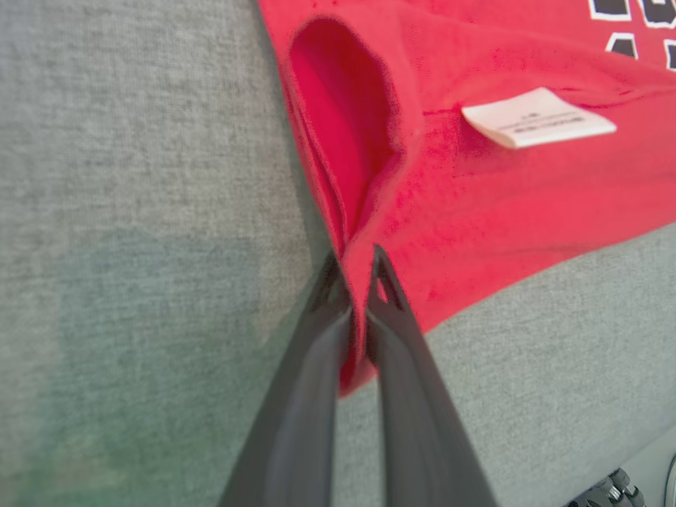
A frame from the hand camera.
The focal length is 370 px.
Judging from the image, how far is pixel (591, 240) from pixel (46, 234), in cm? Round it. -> 17 cm.
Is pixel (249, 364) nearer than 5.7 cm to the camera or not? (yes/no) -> No.
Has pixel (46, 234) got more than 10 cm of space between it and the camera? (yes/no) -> No.
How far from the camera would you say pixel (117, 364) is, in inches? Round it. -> 3 in.
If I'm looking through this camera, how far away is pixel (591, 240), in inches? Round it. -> 6 in.
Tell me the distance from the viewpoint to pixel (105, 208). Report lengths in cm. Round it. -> 7 cm.
